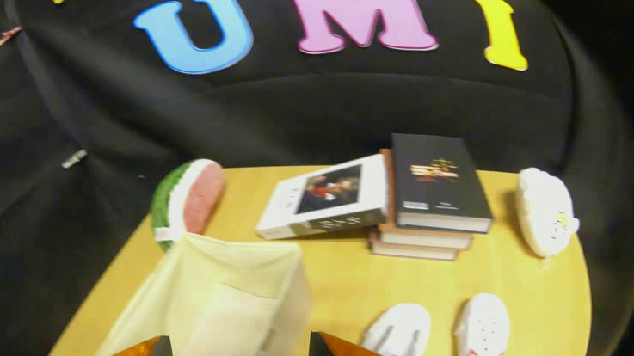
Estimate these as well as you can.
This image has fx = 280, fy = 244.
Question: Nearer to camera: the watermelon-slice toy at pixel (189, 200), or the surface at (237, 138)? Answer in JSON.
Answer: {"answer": "watermelon-slice toy at pixel (189, 200)"}

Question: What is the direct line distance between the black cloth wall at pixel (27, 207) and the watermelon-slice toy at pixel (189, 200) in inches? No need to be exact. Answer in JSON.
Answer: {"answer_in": 27}

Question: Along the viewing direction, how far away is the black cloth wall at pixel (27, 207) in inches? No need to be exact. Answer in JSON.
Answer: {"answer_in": 23}

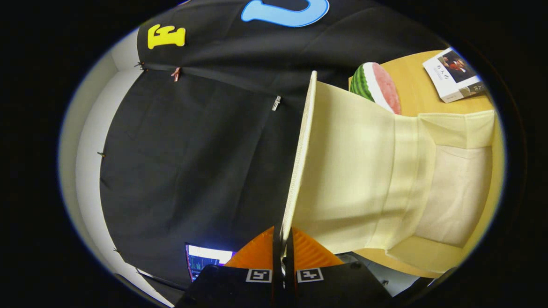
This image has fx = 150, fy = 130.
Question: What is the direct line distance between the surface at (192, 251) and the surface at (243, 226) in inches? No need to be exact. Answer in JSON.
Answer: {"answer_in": 16}

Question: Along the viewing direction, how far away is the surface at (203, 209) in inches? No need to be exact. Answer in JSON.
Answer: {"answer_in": 31}

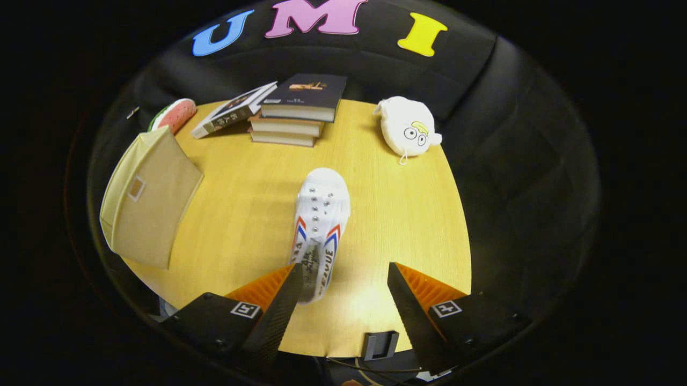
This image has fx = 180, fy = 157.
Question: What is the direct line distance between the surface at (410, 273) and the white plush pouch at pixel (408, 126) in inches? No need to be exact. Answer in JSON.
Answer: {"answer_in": 14}

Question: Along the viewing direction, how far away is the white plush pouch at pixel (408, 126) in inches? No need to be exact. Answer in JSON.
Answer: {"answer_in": 14}

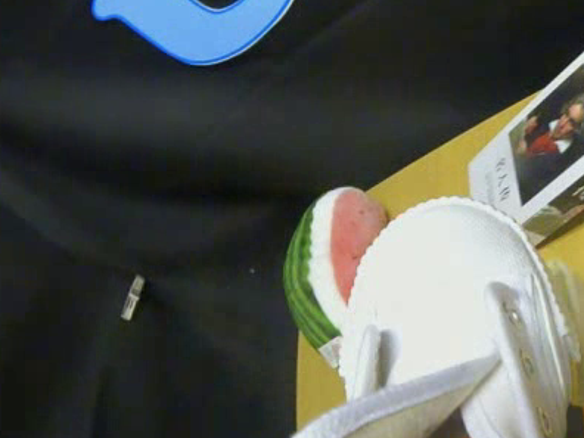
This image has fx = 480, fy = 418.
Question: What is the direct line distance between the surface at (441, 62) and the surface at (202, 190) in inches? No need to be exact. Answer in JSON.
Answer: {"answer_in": 20}

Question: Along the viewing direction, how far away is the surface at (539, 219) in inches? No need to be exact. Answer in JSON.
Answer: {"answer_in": 17}

